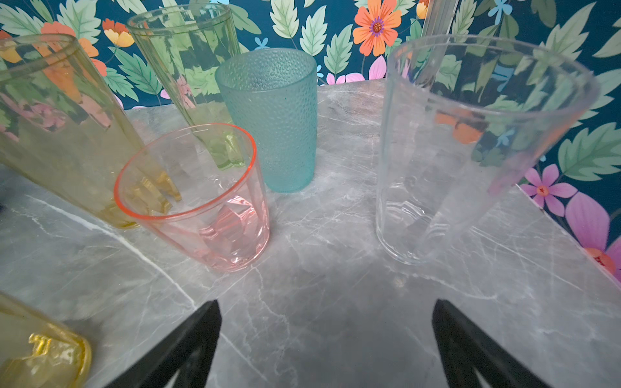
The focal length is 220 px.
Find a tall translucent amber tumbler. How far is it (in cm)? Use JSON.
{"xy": [70, 140], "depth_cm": 15.0}
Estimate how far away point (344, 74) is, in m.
0.437
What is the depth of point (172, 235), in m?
0.125
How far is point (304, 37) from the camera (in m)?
0.382
